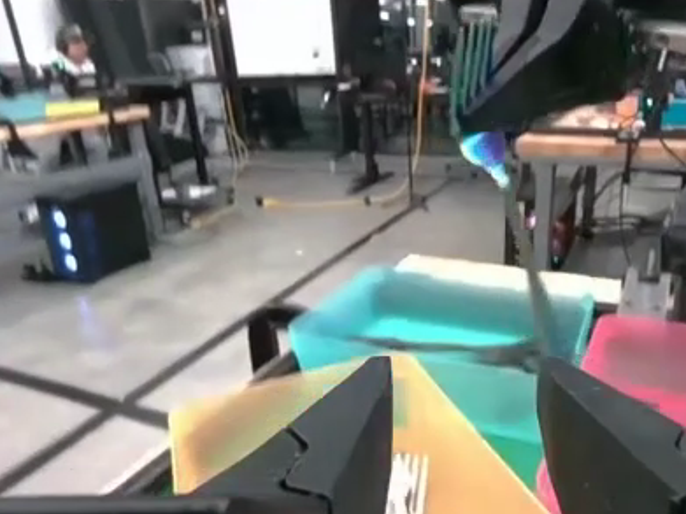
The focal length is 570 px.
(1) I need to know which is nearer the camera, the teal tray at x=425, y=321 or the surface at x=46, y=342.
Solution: The teal tray at x=425, y=321
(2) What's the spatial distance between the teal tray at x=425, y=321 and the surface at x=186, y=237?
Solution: 331.3 centimetres
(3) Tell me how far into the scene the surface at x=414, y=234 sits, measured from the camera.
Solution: 349.9 centimetres
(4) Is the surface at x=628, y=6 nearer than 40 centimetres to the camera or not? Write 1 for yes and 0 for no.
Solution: 1
